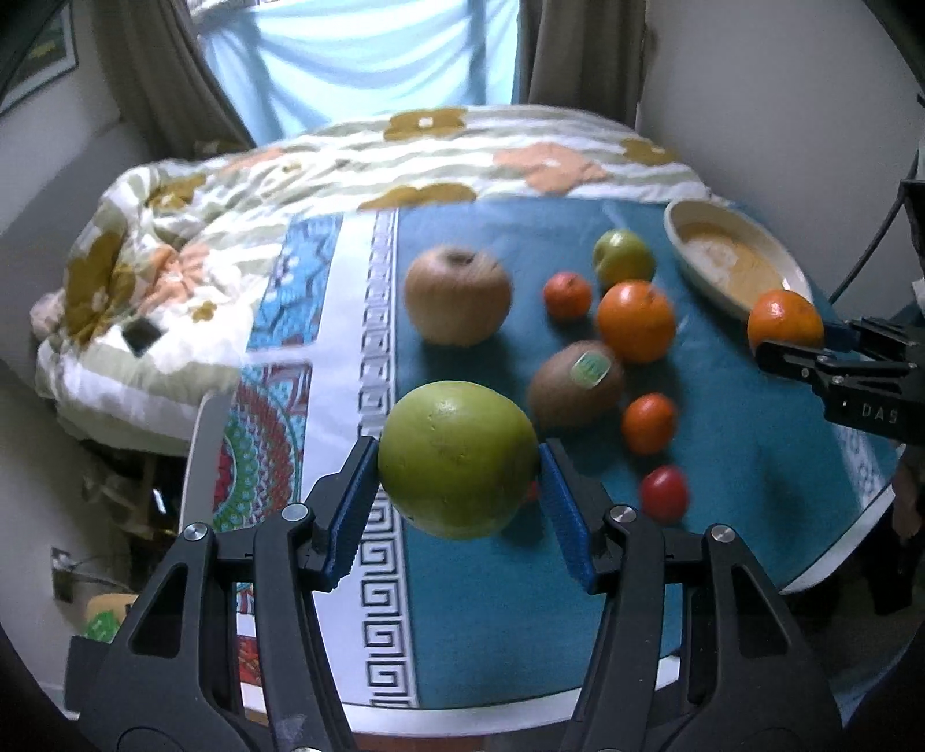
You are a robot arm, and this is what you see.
Relative to the camera, the green apple at pixel [457, 448] sits at a depth of 9.7 cm.
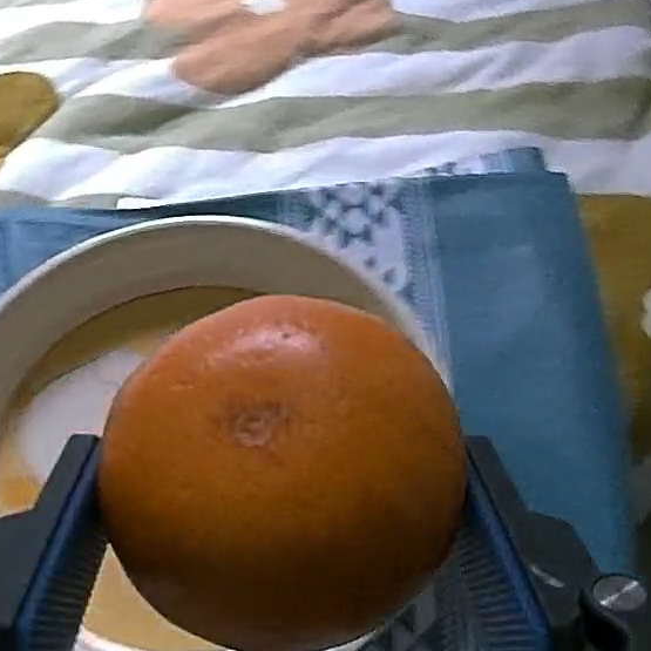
Relative to the camera, the bowl at pixel [126, 265] sits at a depth of 30.8 cm.
